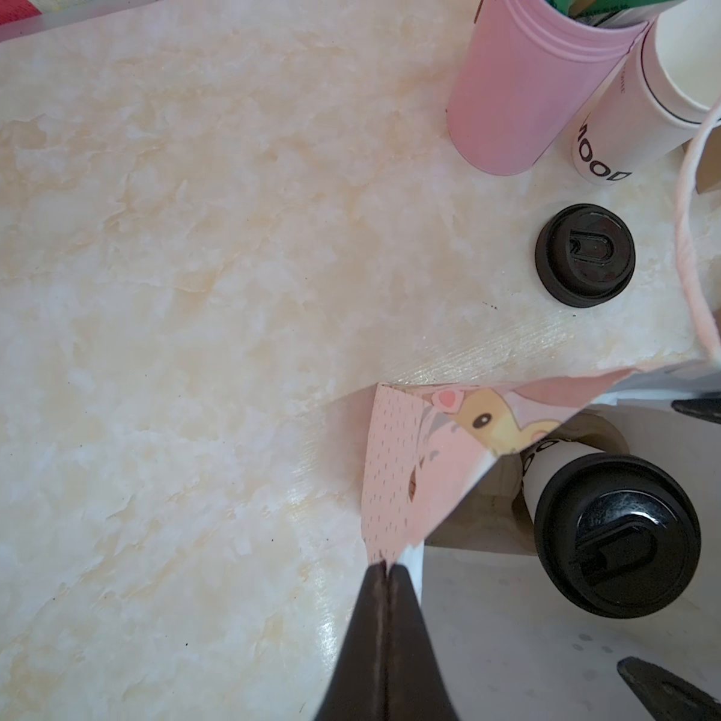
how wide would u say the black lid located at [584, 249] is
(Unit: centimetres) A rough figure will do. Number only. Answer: 9
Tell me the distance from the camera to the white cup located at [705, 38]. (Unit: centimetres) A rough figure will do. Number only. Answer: 28
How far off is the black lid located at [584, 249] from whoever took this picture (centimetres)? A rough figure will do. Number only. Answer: 36
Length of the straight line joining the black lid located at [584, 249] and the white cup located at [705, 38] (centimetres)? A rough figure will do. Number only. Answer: 15
